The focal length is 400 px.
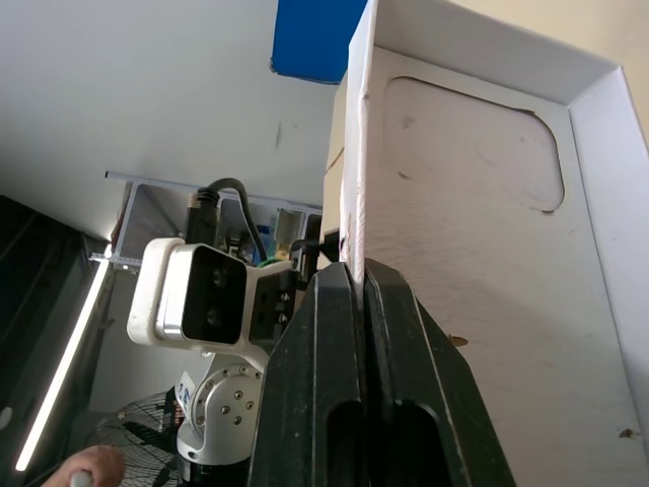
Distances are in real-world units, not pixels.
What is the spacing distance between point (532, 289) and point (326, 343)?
0.300 feet

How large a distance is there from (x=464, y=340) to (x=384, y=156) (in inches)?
2.40

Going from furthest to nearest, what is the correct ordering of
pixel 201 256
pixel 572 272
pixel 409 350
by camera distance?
1. pixel 201 256
2. pixel 572 272
3. pixel 409 350

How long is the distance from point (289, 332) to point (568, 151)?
0.14 m

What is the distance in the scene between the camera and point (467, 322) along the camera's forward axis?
0.379 feet

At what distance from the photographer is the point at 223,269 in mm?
213

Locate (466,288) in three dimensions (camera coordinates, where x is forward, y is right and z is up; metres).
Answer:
(0.120, 0.044, -0.014)

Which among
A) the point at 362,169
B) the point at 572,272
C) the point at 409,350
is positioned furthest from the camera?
the point at 572,272

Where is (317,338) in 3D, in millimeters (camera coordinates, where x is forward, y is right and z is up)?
(65, 0, -16)

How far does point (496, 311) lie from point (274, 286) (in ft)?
0.49

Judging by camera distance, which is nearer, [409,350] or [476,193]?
[409,350]

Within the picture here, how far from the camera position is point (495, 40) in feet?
0.46

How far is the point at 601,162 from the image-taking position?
0.14 m

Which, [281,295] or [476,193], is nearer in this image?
[476,193]

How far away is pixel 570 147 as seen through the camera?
0.15m

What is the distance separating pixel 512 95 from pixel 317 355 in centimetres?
14.0

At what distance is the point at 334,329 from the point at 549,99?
0.480 ft

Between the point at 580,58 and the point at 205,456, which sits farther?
the point at 205,456

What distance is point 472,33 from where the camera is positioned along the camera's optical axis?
0.14 meters

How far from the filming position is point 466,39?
138mm

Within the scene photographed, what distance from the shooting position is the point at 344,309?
0.229 ft

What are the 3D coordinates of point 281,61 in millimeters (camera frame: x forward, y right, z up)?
(693, -68, 315)

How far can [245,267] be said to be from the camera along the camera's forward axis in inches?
8.97
